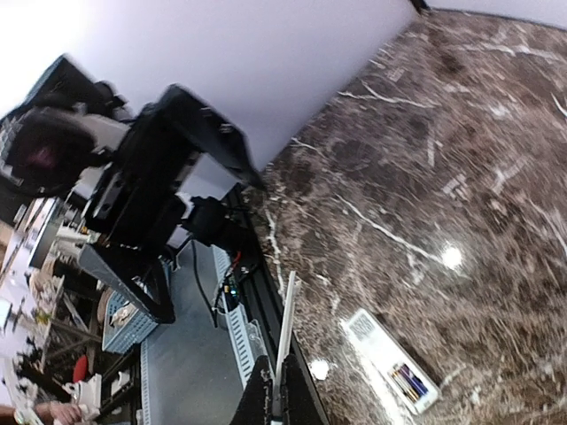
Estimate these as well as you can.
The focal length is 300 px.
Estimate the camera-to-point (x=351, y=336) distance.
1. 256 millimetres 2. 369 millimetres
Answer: 2
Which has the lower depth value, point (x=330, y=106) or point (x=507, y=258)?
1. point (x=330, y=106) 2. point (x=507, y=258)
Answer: 2
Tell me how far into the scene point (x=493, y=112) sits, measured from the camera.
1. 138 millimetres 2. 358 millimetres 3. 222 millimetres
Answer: 2
